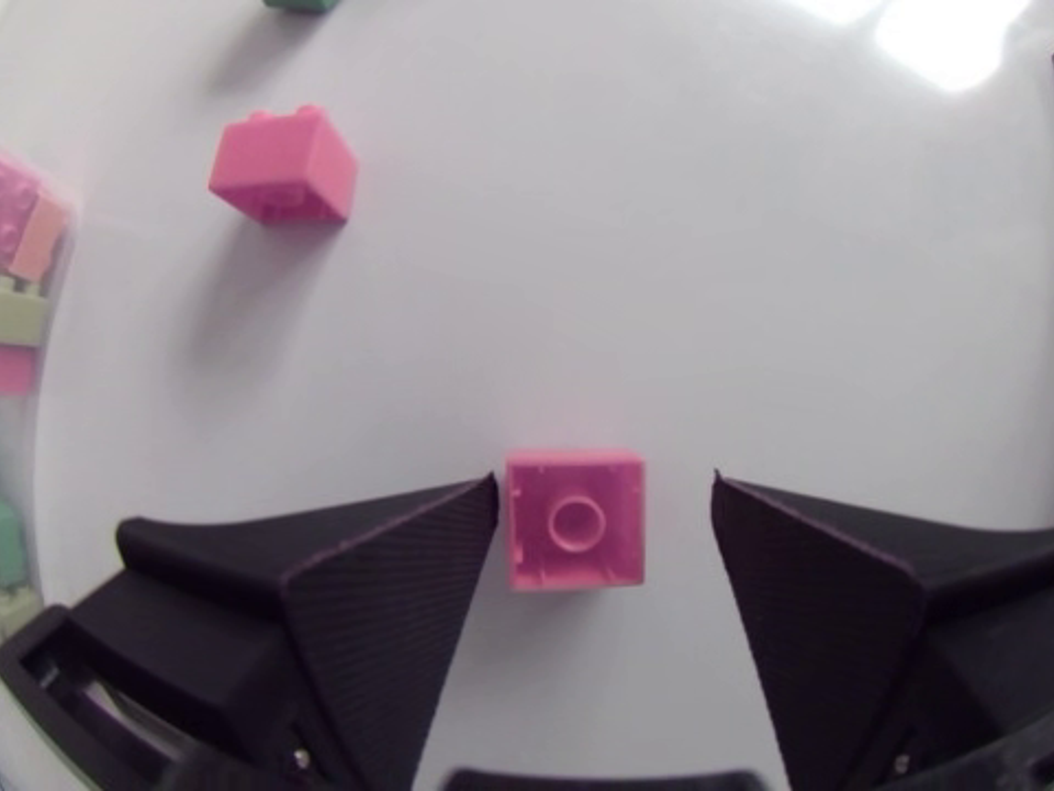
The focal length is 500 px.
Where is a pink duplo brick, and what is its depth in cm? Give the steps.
Position in the image: (572, 486)
Opposite edges: (508, 520), (642, 520)
Size in pixels = 642 - 508 = 134 px
Real size ≈ 3.1 cm
Distance from the camera = focal length · real size / size in pixels = 500 · 3.1 / 134 = 11.6 cm
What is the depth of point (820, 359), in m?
0.144
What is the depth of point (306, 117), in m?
0.094
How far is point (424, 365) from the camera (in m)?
0.127
